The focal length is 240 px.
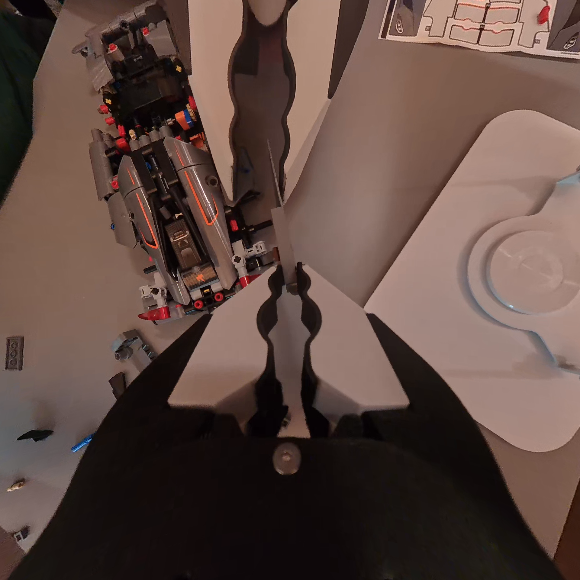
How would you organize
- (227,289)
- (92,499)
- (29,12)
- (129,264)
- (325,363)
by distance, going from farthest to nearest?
(29,12) > (129,264) > (227,289) > (325,363) > (92,499)

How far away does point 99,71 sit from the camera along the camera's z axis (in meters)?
0.192

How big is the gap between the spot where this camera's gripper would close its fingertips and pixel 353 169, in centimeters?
12.0

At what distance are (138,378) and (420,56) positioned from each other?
0.308 m

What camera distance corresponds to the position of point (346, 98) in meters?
0.215

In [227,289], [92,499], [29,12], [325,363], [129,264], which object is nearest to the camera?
[92,499]

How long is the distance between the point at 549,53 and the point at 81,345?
47.4 cm

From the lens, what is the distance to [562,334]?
0.176 metres

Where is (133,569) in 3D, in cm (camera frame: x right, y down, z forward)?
(-2.4, 4.2, 3.7)

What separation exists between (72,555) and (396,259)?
21.2cm

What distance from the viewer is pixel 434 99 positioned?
205mm

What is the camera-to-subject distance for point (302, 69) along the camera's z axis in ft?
0.414

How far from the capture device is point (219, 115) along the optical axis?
0.132 meters

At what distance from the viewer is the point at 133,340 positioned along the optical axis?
0.219m

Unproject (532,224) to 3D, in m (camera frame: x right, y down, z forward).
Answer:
(0.181, -0.049, 0.182)

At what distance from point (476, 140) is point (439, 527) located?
260 mm

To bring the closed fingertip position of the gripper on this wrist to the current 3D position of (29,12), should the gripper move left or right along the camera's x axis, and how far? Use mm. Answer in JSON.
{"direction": "left", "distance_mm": 442}

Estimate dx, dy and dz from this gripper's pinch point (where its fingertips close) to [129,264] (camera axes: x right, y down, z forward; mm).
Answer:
(-153, -9, 79)

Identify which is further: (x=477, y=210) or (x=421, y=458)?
(x=477, y=210)

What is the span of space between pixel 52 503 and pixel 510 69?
550 mm

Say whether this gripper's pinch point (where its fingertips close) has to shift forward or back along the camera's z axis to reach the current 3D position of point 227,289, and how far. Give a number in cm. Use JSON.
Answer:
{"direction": "forward", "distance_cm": 2.1}

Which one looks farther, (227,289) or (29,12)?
(29,12)

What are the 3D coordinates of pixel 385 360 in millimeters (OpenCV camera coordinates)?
(30, 22, 76)

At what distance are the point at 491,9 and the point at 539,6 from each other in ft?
0.118

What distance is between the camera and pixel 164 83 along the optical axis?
0.192m

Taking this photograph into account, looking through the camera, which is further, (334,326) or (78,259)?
(78,259)

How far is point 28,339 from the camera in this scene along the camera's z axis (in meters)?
0.240
